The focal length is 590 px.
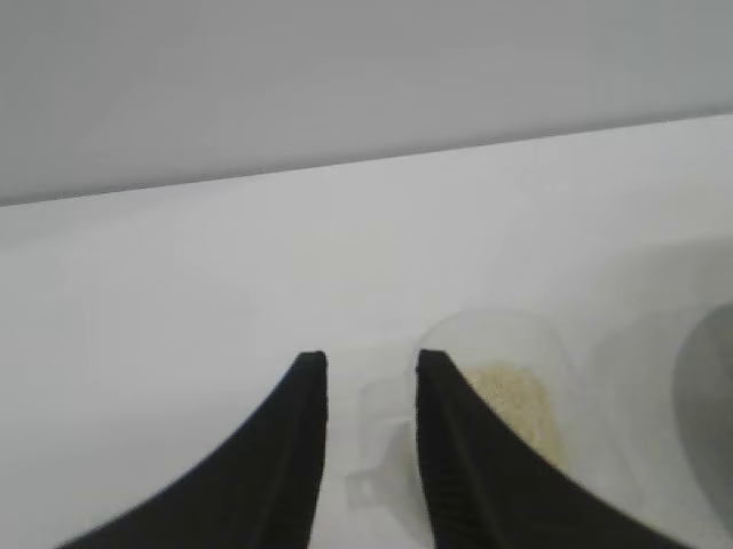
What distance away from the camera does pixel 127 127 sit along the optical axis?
429 millimetres

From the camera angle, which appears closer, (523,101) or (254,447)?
(254,447)

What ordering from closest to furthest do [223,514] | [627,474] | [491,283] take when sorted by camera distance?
[223,514] → [627,474] → [491,283]

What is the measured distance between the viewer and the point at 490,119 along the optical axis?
48.4cm

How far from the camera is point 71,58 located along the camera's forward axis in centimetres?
38.8

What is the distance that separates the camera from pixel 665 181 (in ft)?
1.416

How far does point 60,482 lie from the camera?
0.279m

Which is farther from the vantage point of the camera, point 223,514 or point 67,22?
point 67,22

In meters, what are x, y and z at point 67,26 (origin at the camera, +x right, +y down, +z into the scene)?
(-0.192, -0.146, 0.374)

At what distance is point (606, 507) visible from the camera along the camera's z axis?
6.9 cm

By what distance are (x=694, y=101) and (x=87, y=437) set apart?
1.706 feet

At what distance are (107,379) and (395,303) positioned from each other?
0.164 m

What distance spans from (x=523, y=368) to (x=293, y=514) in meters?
0.183

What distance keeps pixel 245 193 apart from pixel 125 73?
0.367 feet

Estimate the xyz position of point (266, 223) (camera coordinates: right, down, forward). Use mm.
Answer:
(-75, -25, 413)

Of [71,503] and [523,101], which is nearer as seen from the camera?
[71,503]

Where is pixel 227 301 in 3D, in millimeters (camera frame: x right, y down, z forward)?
(-88, 25, 359)

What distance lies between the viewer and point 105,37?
38.3 centimetres

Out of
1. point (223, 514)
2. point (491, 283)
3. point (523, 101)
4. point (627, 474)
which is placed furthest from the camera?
point (523, 101)

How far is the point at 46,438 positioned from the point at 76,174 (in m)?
0.223

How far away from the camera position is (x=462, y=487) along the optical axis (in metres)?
0.074

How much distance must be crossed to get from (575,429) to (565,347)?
50 millimetres

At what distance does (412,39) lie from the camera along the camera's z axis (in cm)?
42.4
